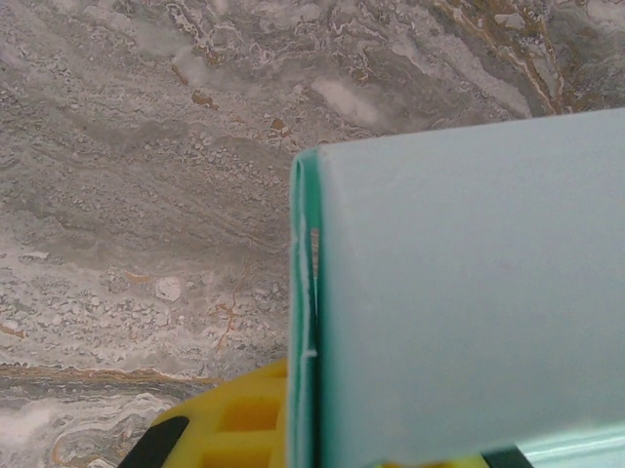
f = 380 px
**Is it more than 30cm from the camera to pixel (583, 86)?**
no

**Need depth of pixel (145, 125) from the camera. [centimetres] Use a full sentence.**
The range from the camera to pixel (145, 125) is 16.2cm.

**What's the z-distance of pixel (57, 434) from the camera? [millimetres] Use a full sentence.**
Pixel (57, 434) lies at roughly 153mm from the camera.

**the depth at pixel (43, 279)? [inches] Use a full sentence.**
Pixel (43, 279) sits 6.0in from the camera.

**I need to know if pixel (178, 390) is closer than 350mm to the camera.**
yes

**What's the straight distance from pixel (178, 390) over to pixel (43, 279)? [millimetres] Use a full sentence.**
From pixel (178, 390) to pixel (43, 279) it is 71mm.

